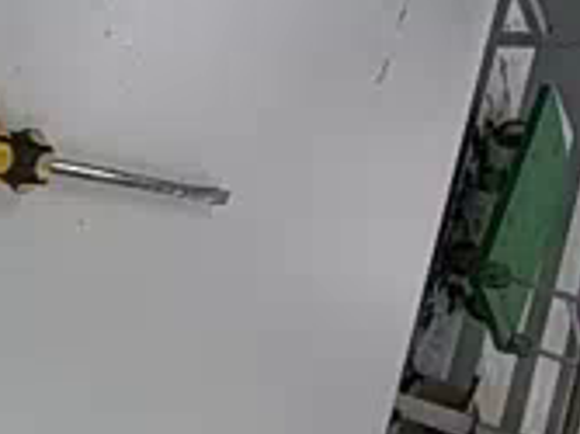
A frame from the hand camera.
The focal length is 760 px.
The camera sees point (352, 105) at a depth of 414 mm.
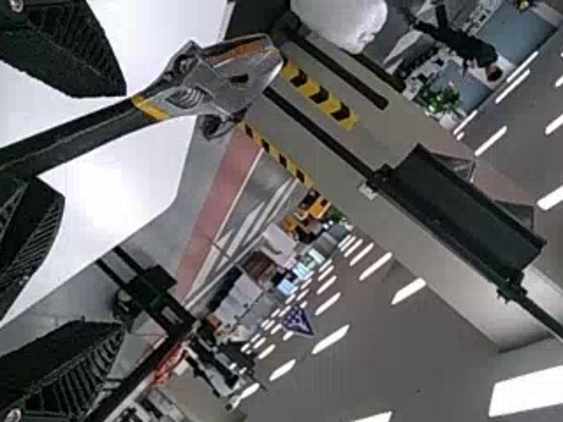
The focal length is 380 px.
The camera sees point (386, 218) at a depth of 2803 mm.
